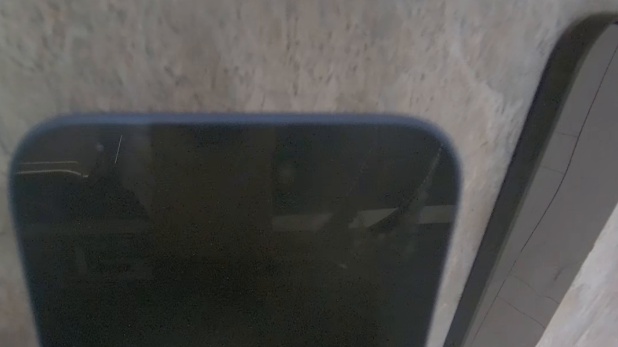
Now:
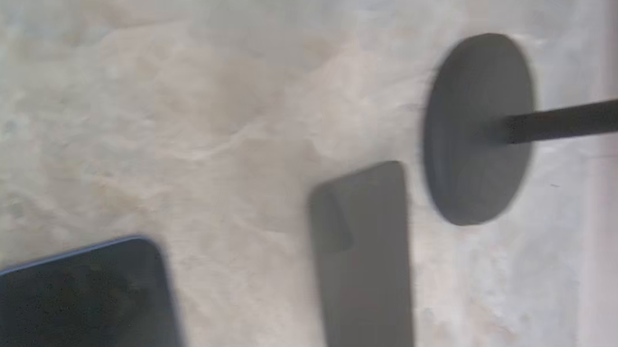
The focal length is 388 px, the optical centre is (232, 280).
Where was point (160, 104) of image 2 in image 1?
out of view
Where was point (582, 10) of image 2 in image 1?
out of view
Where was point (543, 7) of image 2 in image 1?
out of view
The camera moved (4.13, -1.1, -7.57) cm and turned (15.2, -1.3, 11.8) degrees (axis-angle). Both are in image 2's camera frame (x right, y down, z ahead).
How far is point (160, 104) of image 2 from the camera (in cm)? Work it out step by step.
Same point in image 1: out of view, so can't triangulate
Estimated depth: about 15.3 cm
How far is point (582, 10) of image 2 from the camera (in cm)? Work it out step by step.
Same point in image 1: out of view, so can't triangulate
Estimated depth: about 28.8 cm
